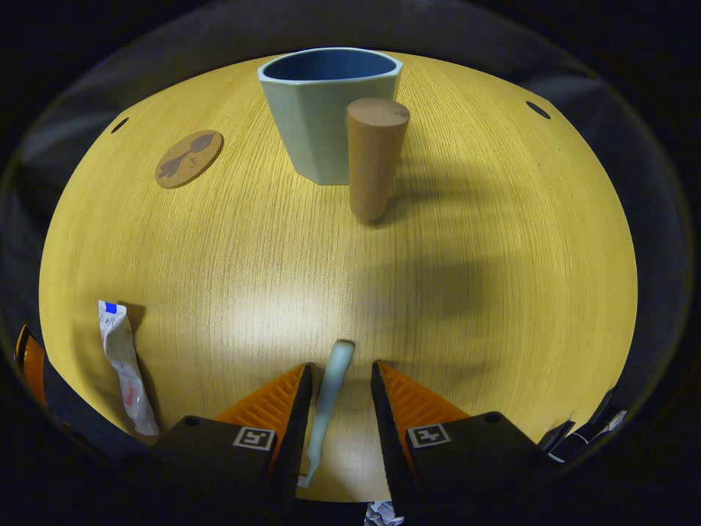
How far does the point at (345, 169) lie from the point of view of this shot in millimetres? Number only. -> 144
Estimate how far from the lens the point at (261, 248) is. In millimetres, please. Number only. -> 150
Quick check: how far is the point at (222, 288) from the point at (402, 360) in millimetres? Number only. -> 131
Checking: how far is the point at (222, 288) from my camera right now in millimetres? Number only. -> 143
So how far away from us is the point at (402, 360) in this picture in millimetres? Number only. -> 133
Tell me how far into the scene the point at (241, 348) sits, measured from the camera. In millimetres, please. Number only. -> 134
Tell me the distance between the camera and the point at (211, 344). In millimetres, please. Number only. -> 133
What distance separates the point at (485, 256) from the camera in millimetres? Number only. -> 148
